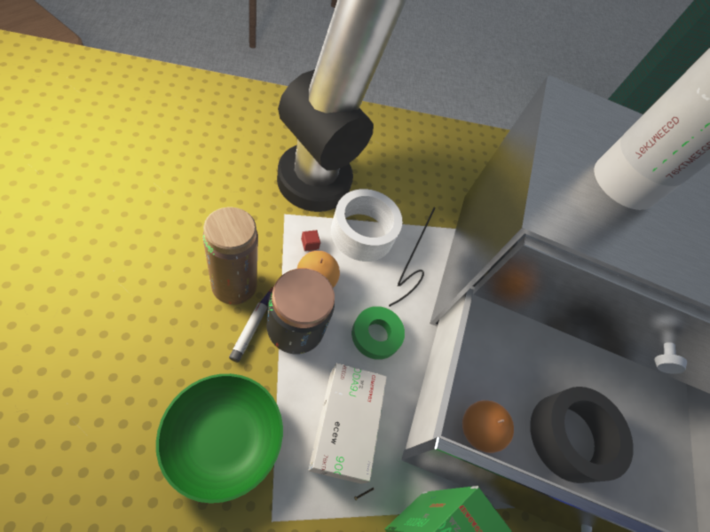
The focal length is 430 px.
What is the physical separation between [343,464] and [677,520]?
44.9 centimetres

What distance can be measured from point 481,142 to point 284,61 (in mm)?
1270

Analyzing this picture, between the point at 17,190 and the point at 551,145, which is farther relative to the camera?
the point at 17,190

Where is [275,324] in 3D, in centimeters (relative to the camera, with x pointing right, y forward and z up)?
(-9.3, 50.6, -6.9)

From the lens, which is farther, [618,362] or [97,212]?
[618,362]

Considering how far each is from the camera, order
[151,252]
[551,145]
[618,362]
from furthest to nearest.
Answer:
1. [618,362]
2. [151,252]
3. [551,145]

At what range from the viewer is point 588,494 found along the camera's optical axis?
0.549 metres

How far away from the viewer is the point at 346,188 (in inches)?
26.70

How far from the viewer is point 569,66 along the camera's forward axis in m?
2.269

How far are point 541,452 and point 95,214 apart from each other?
0.680m

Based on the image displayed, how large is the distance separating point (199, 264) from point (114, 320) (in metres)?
0.125

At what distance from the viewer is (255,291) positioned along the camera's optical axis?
59.0 cm

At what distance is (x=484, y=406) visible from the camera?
1.725 feet

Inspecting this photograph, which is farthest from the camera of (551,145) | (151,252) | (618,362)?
(618,362)

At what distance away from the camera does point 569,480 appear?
1.792ft

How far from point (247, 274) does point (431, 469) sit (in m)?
0.318

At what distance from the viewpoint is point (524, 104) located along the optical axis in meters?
2.026

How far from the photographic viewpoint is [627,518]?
433 millimetres

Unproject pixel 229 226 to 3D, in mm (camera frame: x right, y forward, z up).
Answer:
(-137, 470, 43)

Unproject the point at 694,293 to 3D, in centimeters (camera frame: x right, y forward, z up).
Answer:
(33.2, 42.3, -2.6)

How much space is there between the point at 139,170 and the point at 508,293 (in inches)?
21.87

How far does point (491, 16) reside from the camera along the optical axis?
7.724ft
